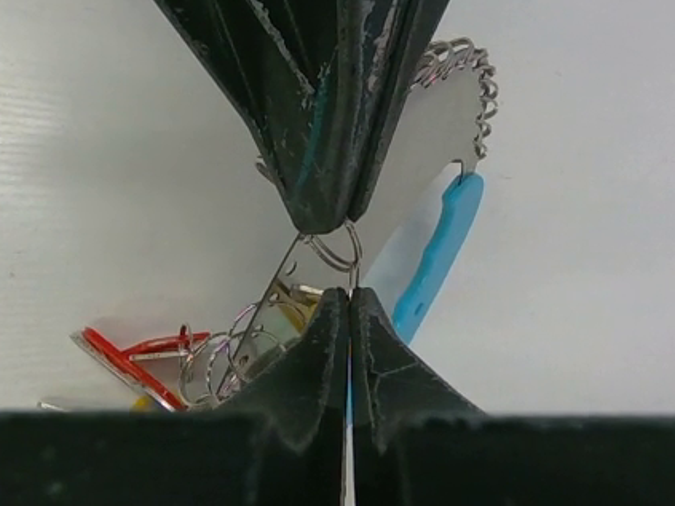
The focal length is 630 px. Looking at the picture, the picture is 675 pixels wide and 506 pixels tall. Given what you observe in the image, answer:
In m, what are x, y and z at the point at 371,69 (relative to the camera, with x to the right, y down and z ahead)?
(0.006, -0.033, 0.109)

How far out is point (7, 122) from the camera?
0.21 metres

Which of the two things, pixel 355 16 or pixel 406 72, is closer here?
pixel 355 16

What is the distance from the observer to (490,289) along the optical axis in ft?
0.97

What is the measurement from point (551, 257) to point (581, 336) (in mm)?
44

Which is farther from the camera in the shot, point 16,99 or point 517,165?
point 517,165

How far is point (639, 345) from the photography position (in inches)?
13.27

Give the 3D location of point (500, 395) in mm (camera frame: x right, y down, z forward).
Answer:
(77, 67, 294)

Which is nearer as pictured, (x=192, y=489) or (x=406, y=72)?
(x=192, y=489)

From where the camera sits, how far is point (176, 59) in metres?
0.24

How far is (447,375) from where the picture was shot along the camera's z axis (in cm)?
28.3

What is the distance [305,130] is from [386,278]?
15.5 centimetres

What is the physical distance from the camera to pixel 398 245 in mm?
277

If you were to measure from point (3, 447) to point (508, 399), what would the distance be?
0.29 m

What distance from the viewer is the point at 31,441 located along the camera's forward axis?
0.03m

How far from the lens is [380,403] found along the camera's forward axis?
8.1cm

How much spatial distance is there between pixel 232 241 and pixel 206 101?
0.06 meters

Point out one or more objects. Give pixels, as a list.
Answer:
- small wire ring [331,257]
